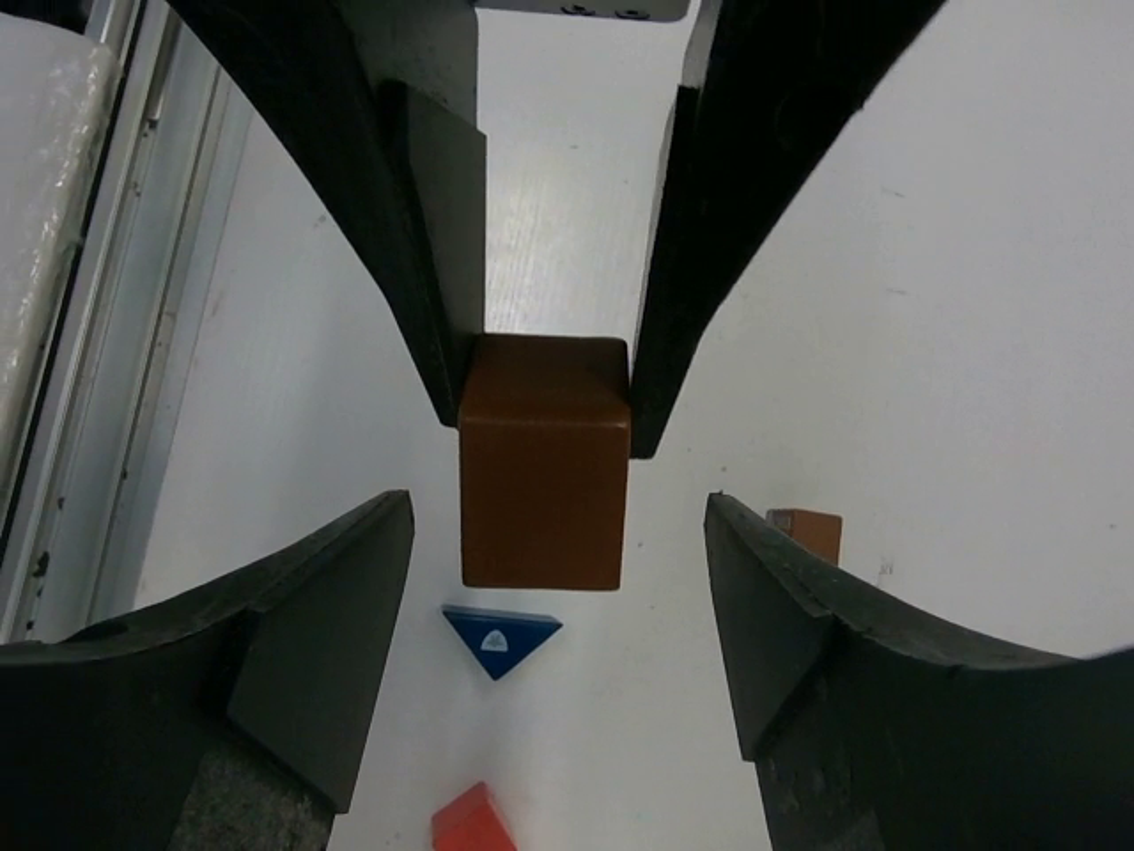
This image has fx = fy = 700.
Could you tell me the width of the brown block seen at [544, 408] (centimeters)? Roughly is fine. Answer in JSON.
Answer: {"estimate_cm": 3}
What is the length of the brown block seen at [544, 408] at its widest or tallest, whichever is longer (centimeters)? Roughly is fine. Answer in JSON.
Answer: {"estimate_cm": 5}
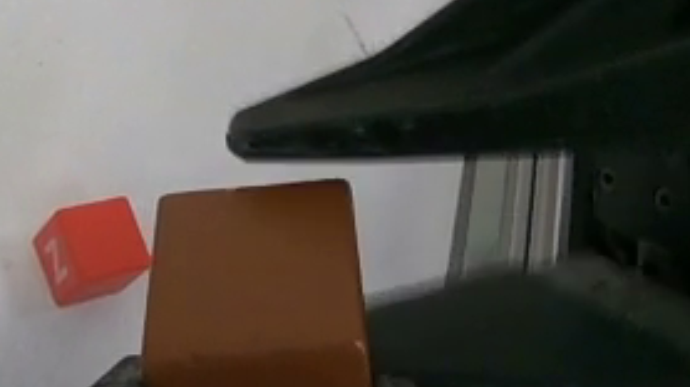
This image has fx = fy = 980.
Could you tell me the width of the red cube seen at [93, 251] (centimeters)? Roughly is fine. Answer in JSON.
Answer: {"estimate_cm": 4}
